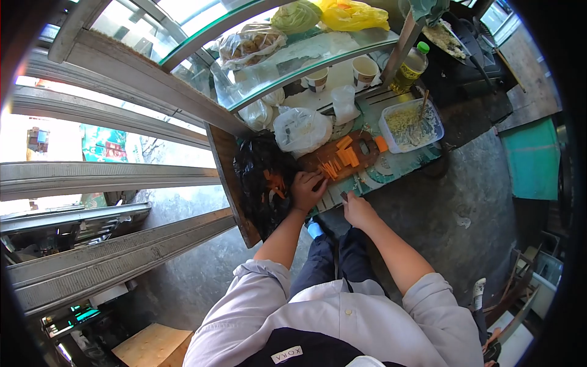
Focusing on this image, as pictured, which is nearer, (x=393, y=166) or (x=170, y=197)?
(x=393, y=166)

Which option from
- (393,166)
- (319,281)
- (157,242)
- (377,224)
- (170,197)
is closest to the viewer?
(157,242)

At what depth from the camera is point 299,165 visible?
54.9 cm

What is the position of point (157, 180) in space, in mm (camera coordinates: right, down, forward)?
(-242, -17, 295)

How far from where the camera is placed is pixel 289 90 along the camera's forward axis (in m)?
0.53

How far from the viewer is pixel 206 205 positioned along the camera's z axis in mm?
1464

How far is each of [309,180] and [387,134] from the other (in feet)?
0.84

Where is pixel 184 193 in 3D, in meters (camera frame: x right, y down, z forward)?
(-0.926, 0.042, 1.533)

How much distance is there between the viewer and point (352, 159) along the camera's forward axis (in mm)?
507

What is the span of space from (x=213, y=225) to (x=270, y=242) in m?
0.14

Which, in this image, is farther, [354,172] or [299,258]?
[299,258]

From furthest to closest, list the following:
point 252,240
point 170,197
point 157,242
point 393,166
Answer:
point 170,197, point 393,166, point 252,240, point 157,242

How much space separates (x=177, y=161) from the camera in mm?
1719

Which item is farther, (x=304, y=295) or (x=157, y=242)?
(x=304, y=295)

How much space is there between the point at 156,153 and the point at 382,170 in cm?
209.4

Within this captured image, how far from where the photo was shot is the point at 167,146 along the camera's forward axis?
1.65 metres

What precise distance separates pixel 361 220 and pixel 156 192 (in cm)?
189.6

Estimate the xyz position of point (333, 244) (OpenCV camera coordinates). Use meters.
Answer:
(0.305, 0.356, 1.139)

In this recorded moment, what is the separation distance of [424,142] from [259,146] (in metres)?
0.51

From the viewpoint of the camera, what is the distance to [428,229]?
3.578 feet

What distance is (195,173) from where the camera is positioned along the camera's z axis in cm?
39.6

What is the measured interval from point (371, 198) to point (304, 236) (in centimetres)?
55.3

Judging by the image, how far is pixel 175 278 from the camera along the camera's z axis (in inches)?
62.55
